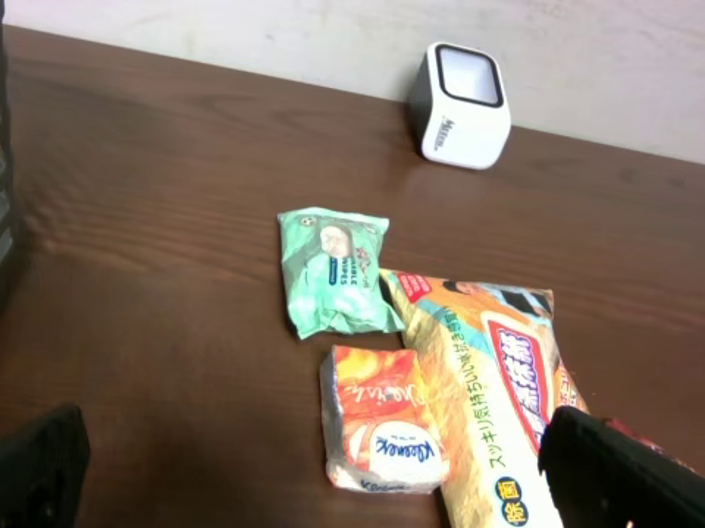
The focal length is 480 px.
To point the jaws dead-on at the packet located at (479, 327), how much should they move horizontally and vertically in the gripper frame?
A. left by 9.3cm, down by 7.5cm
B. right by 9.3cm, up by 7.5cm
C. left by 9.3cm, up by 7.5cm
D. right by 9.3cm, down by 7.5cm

D

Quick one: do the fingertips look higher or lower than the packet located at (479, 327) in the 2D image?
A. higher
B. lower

B

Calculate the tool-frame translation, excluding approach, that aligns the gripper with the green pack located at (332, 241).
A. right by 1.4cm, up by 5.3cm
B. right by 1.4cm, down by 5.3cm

B

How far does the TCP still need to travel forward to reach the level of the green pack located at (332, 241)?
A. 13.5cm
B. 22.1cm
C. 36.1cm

B

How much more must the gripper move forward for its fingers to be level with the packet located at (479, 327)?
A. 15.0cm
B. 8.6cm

A

